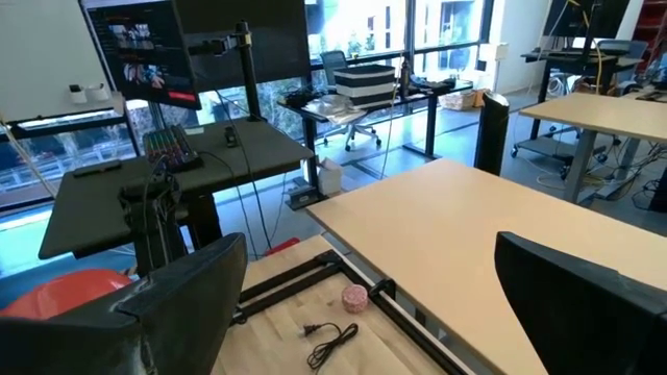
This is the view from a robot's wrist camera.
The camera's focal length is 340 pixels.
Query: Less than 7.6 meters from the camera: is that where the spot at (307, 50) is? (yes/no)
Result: yes
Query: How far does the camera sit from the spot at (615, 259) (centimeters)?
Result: 90.9 centimeters
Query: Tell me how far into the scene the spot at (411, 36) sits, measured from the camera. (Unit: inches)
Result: 164.2 inches
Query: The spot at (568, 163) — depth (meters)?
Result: 3.261 meters
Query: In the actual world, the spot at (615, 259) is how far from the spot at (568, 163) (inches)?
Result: 110.9 inches
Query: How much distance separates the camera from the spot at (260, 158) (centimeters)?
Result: 115.9 centimeters
